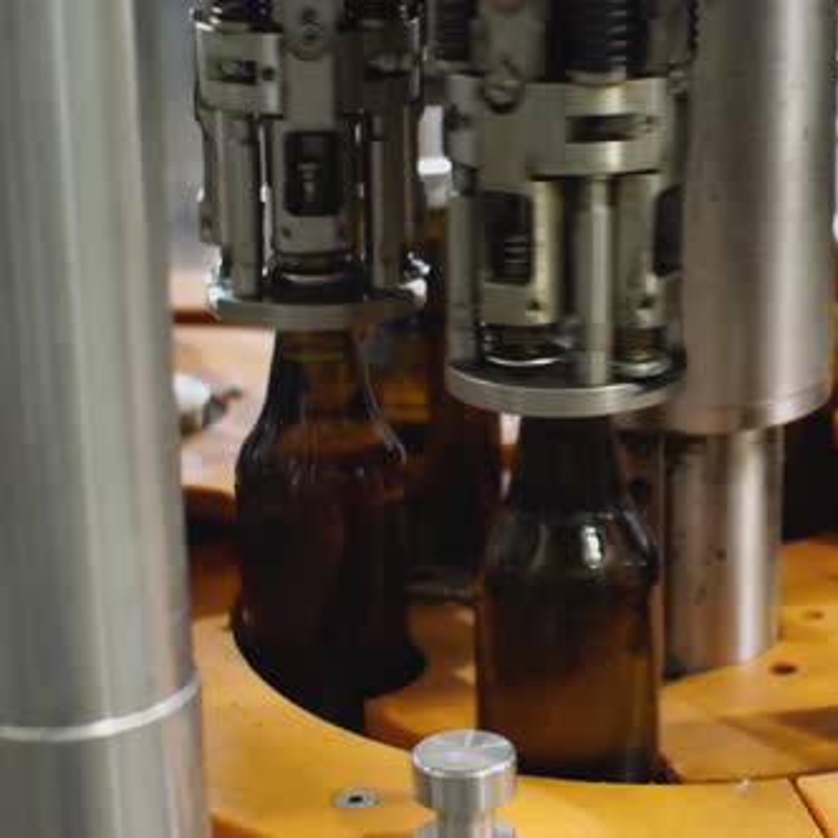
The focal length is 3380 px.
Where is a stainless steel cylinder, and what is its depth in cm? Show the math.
Location: (723, 548)
Edge pixels: (713, 667), (728, 435)
Span in the image = sqrt((728 - 713)^2 + (667 - 435)^2) = 232 px
Actual span: about 8.7 cm
Distance = focal length * actual span / span in the image = 3380 * 8.7 / 232 = 126.7 cm
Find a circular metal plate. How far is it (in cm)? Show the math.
Location: (556, 392)
Edge pixels: (450, 389), (672, 395)
Span in the image = sqrt((672 - 450)^2 + (395 - 389)^2) = 222 px
Actual span: about 7.1 cm
Distance = focal length * actual span / span in the image = 3380 * 7.1 / 222 = 108.1 cm
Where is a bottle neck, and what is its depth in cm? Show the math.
Location: (319, 377)
Edge pixels: (273, 364), (369, 392)
Span in the image = sqrt((369 - 273)^2 + (392 - 364)^2) = 100 px
Actual span: about 3.7 cm
Distance = focal length * actual span / span in the image = 3380 * 3.7 / 100 = 125.1 cm
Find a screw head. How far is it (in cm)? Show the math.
Location: (465, 771)
Edge pixels: (415, 773), (516, 771)
Span in the image = sqrt((516 - 415)^2 + (773 - 771)^2) = 101 px
Actual span: about 3.1 cm
Distance = focal length * actual span / span in the image = 3380 * 3.1 / 101 = 103.7 cm
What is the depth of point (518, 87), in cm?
105.1
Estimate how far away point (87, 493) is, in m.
0.985
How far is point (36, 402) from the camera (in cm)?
97.6
